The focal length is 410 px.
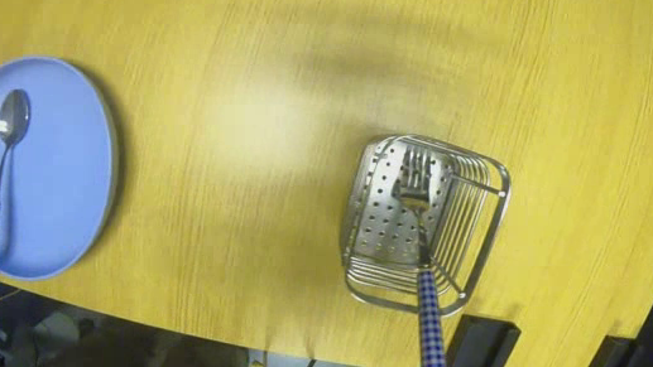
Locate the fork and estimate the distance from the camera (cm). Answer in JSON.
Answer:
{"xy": [423, 275], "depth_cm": 21.2}

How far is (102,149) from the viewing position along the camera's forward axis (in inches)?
11.49

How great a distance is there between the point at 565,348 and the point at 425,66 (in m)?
0.314

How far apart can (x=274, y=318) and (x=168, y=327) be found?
94mm

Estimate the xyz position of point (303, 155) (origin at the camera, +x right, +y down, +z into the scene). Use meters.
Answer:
(-0.017, -0.024, 0.302)

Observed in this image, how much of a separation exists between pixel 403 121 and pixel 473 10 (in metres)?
0.123

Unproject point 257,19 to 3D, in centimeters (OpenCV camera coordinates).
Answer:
(-5.4, -14.9, 29.7)

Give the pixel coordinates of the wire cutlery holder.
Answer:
[479,213]

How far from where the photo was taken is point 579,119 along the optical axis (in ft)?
0.957

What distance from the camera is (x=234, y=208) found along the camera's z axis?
1.002 feet

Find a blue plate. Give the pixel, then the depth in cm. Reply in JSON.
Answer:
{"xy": [62, 180], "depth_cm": 30.1}

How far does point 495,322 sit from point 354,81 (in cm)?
24.7

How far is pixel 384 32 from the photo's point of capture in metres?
0.292

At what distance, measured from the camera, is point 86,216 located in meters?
0.295

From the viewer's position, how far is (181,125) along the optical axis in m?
0.301

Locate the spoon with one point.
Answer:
(0, 180)

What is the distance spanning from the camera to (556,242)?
11.87 inches

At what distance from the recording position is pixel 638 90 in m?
0.289
